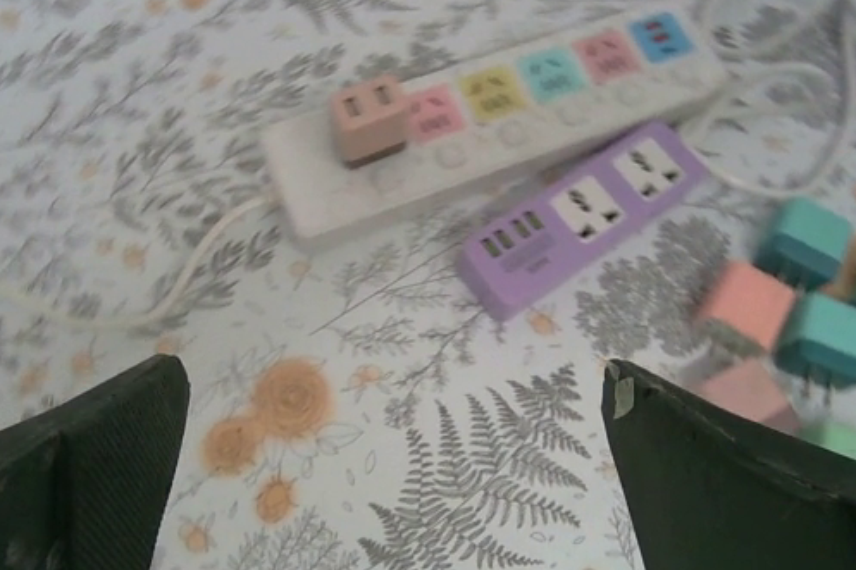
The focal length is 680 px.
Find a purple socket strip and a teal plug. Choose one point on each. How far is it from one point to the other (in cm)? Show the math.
Purple socket strip: at (521, 257), depth ≈ 38.6 cm
Teal plug: at (803, 248), depth ≈ 40.1 cm
Difference across the image ≈ 17.3 cm
Depth difference = 40.1 - 38.6 = 1.5 cm
Total distance = sqrt(difference across the image^2 + depth difference^2) = sqrt(17.3^2 + 1.5^2) = 17.4 cm
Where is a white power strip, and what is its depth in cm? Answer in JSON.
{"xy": [527, 107], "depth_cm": 42.0}
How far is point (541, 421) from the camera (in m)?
0.386
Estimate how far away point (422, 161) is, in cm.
40.4
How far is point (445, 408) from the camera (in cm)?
38.6
